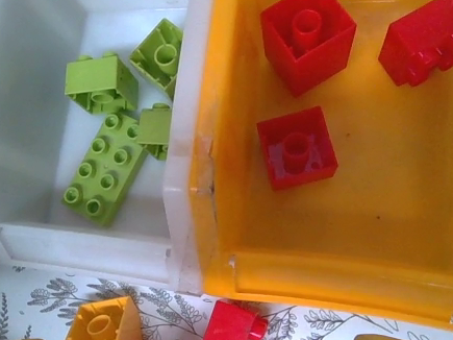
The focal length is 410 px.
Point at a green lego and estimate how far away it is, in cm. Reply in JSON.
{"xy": [101, 83], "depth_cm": 22.1}
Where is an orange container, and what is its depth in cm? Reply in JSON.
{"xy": [413, 233], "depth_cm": 19.7}
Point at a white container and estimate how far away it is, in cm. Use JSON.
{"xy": [48, 7], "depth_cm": 23.2}
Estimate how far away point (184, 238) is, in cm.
16.6
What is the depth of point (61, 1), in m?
0.242
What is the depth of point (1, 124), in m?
0.206
